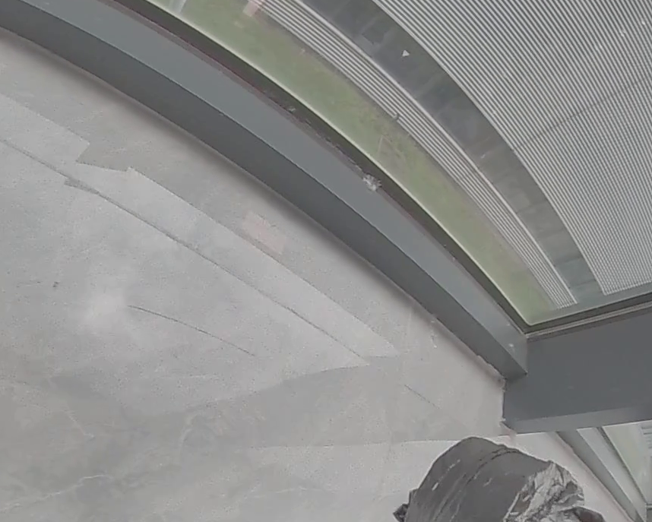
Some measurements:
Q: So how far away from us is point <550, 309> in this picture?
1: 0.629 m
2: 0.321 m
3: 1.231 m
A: 1
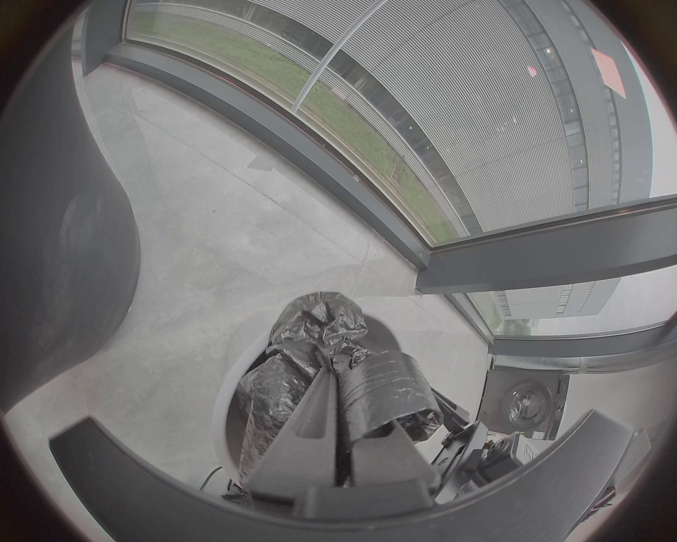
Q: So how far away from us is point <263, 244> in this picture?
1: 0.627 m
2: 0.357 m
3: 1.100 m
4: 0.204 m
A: 2
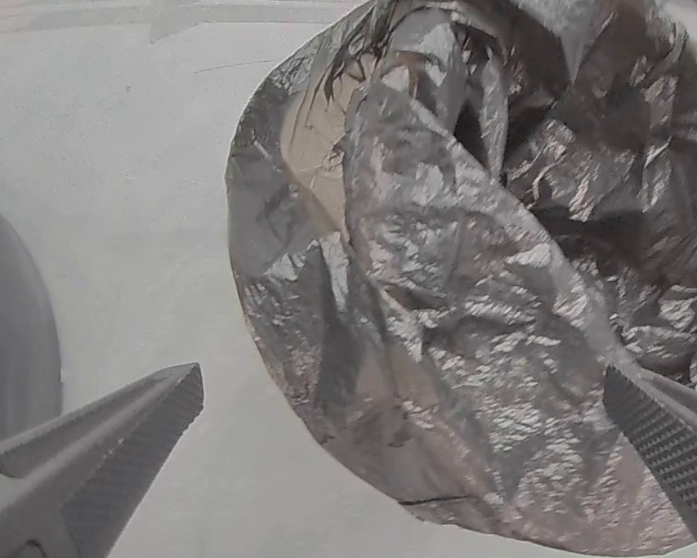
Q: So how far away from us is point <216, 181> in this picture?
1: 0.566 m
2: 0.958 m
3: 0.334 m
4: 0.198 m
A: 3
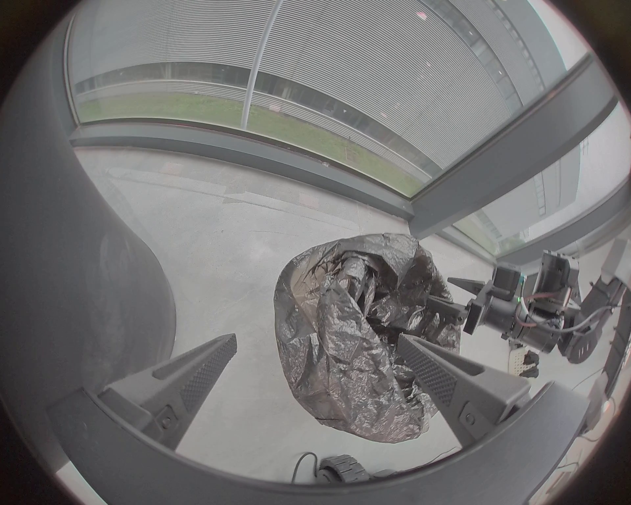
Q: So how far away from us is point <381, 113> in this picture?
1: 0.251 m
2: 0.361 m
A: 2
